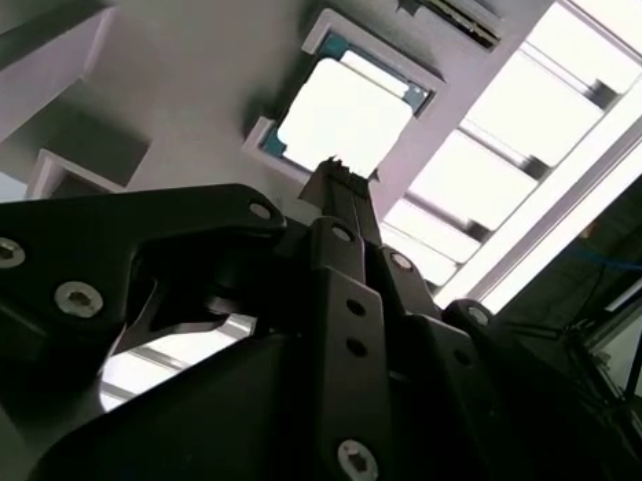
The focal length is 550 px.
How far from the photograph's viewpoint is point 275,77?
0.215 meters

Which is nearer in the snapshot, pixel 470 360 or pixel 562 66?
pixel 470 360

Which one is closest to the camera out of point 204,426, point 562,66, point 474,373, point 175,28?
point 204,426

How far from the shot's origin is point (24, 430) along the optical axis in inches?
2.53

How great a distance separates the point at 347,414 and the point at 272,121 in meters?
0.161

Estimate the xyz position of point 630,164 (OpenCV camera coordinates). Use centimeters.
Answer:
(13.8, -3.4, 25.0)

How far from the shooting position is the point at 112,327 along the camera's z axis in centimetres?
7.2

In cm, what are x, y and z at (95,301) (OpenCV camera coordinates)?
(-3.1, 0.9, 7.4)

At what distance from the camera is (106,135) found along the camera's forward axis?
219 millimetres

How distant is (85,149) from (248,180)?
0.069 m

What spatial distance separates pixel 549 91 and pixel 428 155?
5.5 cm

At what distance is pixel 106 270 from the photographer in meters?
0.081

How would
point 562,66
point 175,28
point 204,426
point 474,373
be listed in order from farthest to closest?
point 562,66, point 175,28, point 474,373, point 204,426

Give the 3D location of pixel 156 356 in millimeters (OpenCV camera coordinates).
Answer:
(-94, 66, 306)

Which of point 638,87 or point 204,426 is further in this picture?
point 638,87

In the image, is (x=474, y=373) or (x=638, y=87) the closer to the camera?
(x=474, y=373)

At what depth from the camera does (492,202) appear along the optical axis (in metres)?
0.259

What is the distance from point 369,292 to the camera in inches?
4.12

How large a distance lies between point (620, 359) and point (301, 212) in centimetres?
133.4

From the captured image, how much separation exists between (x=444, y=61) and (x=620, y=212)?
1.164 m

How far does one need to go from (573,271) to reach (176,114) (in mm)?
1256

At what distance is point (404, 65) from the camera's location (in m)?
0.206

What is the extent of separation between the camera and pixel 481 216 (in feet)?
0.861
